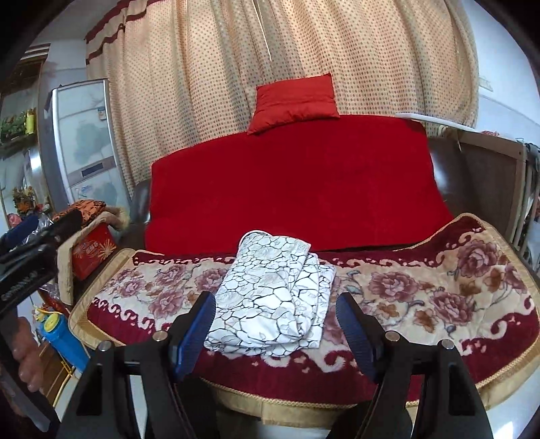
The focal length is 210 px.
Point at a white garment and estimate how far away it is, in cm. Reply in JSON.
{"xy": [272, 296], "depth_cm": 39.0}
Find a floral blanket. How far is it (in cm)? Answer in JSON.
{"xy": [441, 291], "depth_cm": 42.6}
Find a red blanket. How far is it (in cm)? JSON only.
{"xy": [346, 182], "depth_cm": 76.0}
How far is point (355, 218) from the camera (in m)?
0.742
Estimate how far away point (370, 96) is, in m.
0.808
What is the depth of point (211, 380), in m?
0.359
